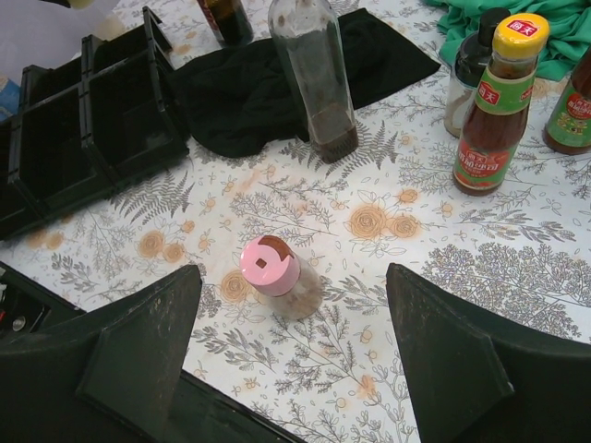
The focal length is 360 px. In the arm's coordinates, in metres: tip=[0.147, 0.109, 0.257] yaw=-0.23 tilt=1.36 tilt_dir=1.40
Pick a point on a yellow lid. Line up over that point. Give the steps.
Yellow lid: at (522, 34)
Spot straight below the gripper: (362, 354)
Gap right in the image ≈ 0.145 m
Gap up in the image ≈ 0.176 m
Image right, in the arm's axes = (cos(yaw), sin(yaw)) = (cos(-0.23), sin(-0.23)) = (0.974, -0.228)
Image up, in the arm's axes = (-sin(yaw), cos(yaw)) = (0.228, 0.974)
Move = gap right · image right + gap up · image up = 0.145 · (0.974, -0.228) + 0.176 · (0.228, 0.974) = (0.181, 0.138) m
Target = tip + move = (0.147, 0.109) + (0.181, 0.138) = (0.328, 0.247) m
Distance to move = √(0.181² + 0.138²) = 0.228 m
Lined up already (within 0.02 m)? 0.228 ≥ 0.02, so no
